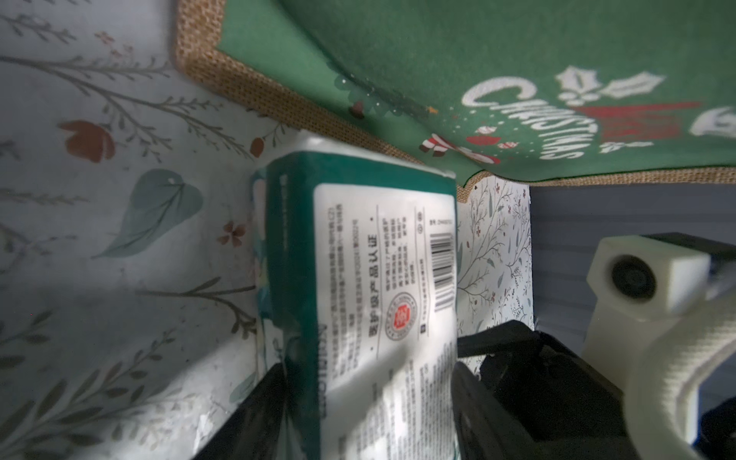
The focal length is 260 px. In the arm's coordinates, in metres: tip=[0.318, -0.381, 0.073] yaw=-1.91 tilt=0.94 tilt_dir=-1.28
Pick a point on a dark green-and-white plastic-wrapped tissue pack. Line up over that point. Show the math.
Dark green-and-white plastic-wrapped tissue pack: at (378, 279)
Spot straight below the gripper: (368, 375)
Gap right in the image ≈ -0.004 m
Gap up in the image ≈ 0.035 m
Image right, in the arm's axes = (cos(yaw), sin(yaw)) = (cos(-1.91), sin(-1.91)) = (-0.333, -0.943)
Image up, in the arm's axes = (-sin(yaw), cos(yaw)) = (0.943, -0.333)
Move = gap right · image right + gap up · image up = -0.004 · (-0.333, -0.943) + 0.035 · (0.943, -0.333) = (0.034, -0.008) m
Goal = tip + move = (0.318, -0.381) + (0.034, -0.008) = (0.352, -0.389) m
Length of the move = √(0.034² + (-0.008)²) = 0.035 m
Lined up already (within 0.02 m)? 0.035 ≥ 0.02, so no
